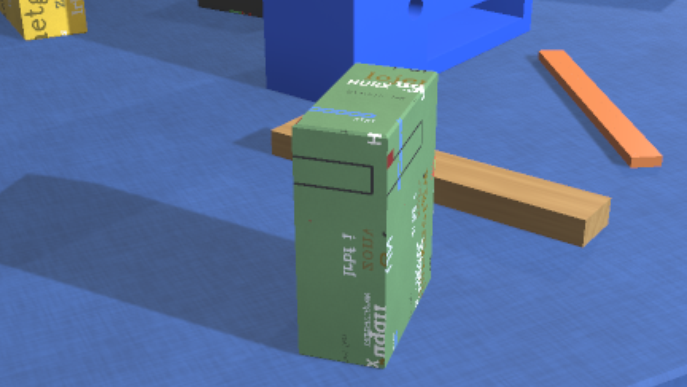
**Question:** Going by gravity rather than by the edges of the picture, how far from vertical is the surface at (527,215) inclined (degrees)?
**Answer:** 0 deg

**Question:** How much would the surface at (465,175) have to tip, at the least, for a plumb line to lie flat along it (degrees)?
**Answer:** 89 deg

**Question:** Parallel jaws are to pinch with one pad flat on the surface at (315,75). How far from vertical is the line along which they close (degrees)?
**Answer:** 90 deg

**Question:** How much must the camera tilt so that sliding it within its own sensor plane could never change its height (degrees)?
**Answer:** 65 deg

